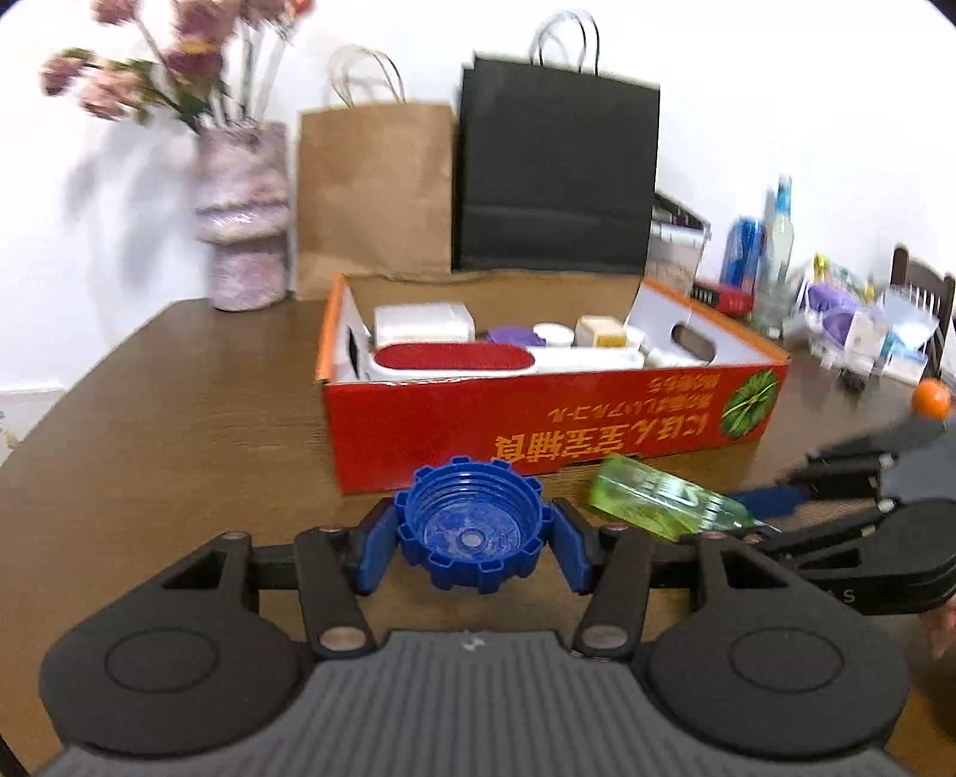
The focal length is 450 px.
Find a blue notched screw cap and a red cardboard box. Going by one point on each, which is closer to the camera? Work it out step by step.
Blue notched screw cap: pixel (472, 526), depth ≈ 14.6 cm
Red cardboard box: pixel (538, 419), depth ≈ 24.2 cm
Comparison: 14.6 < 24.2
Closer: blue notched screw cap
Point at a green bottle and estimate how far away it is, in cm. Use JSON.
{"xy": [664, 496], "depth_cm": 21.2}
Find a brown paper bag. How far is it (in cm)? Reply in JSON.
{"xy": [374, 192], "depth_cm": 51.8}
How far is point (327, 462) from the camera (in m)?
0.265
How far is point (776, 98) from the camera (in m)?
0.550
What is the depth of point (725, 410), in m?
0.283
